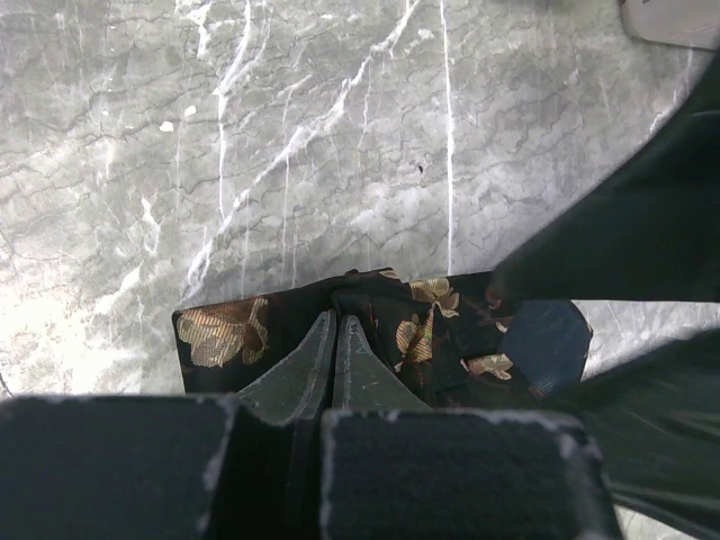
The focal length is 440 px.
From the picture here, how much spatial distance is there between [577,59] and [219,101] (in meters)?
0.218

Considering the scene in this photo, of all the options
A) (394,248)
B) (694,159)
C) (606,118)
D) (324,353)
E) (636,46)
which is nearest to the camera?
(324,353)

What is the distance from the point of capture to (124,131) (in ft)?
0.494

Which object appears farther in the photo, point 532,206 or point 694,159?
point 532,206

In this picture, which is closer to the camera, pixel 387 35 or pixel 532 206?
pixel 387 35

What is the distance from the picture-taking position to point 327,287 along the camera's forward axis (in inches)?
6.06

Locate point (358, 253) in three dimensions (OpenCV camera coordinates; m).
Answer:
(0.000, -0.008, 0.185)

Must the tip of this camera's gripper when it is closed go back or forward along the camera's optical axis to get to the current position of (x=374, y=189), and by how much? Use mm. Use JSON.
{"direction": "forward", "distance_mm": 42}

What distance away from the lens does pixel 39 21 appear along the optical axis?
0.143 m

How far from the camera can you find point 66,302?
0.139 meters

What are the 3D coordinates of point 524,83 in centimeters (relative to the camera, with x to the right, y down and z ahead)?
(9.1, -10.4, 24.0)

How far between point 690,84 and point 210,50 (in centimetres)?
33.7

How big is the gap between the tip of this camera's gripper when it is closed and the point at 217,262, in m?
0.051

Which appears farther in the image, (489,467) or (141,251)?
(141,251)

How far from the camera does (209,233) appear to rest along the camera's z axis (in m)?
0.160

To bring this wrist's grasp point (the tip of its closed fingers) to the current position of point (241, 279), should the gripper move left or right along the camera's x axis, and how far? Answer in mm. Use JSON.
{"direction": "left", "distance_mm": 37}

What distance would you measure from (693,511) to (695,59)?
0.363 m

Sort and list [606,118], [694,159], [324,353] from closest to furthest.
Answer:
[324,353] → [694,159] → [606,118]

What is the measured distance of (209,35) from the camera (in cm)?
16.7

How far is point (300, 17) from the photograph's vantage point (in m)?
0.184

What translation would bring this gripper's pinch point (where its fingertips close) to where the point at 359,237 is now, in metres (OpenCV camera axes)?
(0.006, -0.032, 0.037)

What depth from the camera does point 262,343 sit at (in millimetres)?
135

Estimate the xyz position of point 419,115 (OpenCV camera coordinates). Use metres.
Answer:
(0.028, -0.074, 0.206)

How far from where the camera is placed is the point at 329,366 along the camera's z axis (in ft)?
0.324

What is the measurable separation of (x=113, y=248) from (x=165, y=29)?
0.083 meters

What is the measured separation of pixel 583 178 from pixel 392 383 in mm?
221

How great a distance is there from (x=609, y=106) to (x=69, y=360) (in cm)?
31.1
